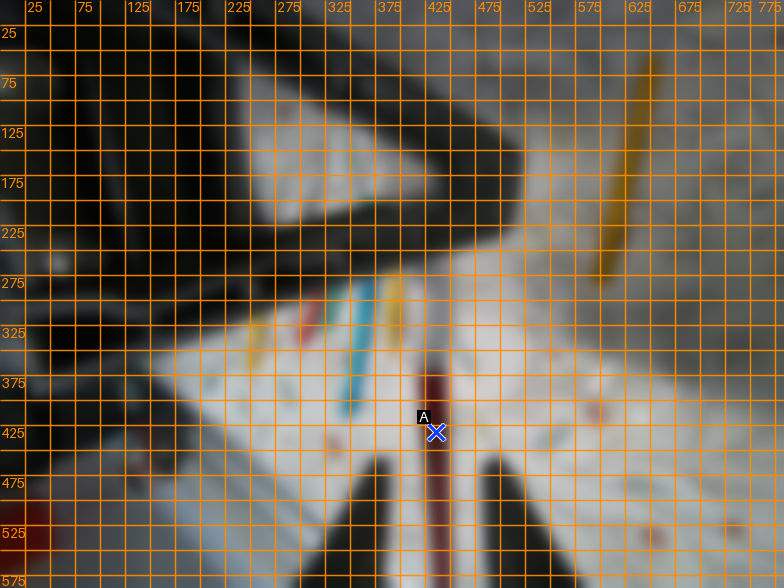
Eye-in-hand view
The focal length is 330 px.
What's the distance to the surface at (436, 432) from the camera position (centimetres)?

8.2 cm

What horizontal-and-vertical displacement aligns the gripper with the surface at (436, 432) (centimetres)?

Left 0.2 cm and up 2.1 cm

